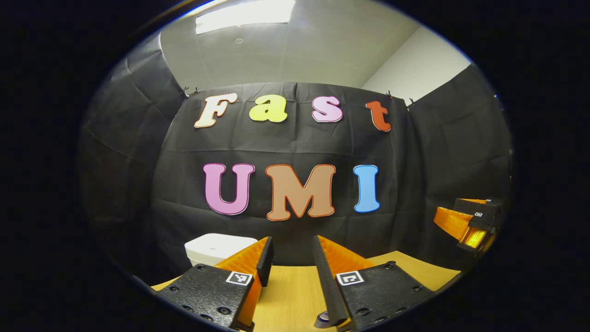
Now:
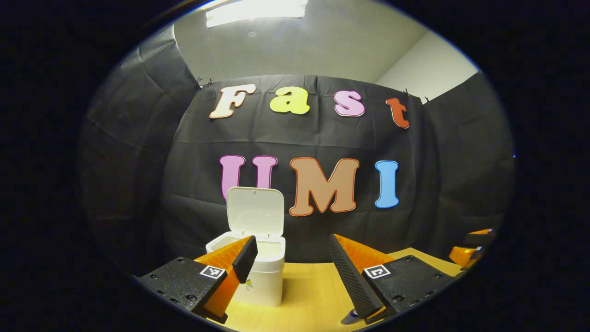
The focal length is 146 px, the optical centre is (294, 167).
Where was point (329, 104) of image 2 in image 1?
[307, 110]
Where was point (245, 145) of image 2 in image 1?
[226, 154]
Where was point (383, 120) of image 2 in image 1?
[362, 124]
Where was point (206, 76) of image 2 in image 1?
[192, 85]
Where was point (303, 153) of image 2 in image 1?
[280, 160]
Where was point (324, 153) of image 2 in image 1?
[300, 160]
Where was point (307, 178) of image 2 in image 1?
[283, 185]
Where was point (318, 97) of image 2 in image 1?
[296, 104]
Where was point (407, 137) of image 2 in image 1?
[388, 140]
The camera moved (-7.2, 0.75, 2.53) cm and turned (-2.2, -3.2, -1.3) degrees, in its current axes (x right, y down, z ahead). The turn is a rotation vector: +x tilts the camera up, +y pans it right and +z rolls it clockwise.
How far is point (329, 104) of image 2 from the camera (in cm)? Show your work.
Match in image 1: (307, 110)
Lens distortion: too large to triangulate
Depth by eye ≈ 72.9 cm
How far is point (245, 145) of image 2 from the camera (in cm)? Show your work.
Match in image 1: (226, 154)
Lens distortion: too large to triangulate
Depth by eye ≈ 68.0 cm
